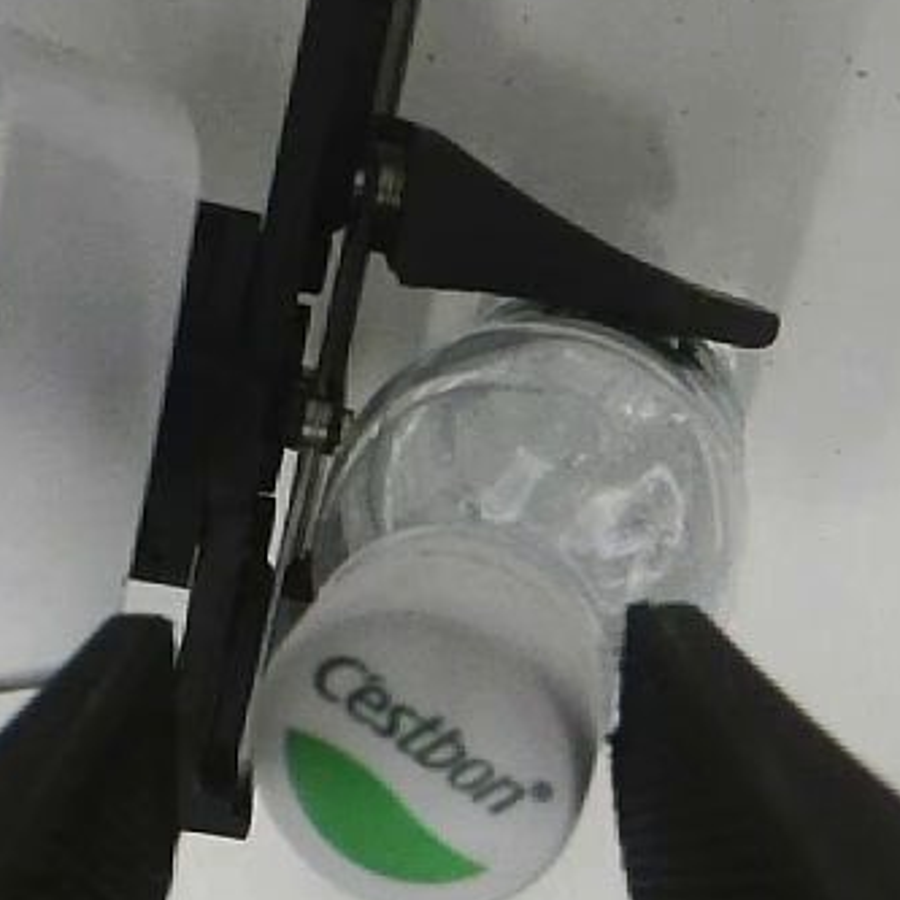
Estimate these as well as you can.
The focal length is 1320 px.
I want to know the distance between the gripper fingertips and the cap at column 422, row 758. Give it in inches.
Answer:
The gap is 0.3 in.
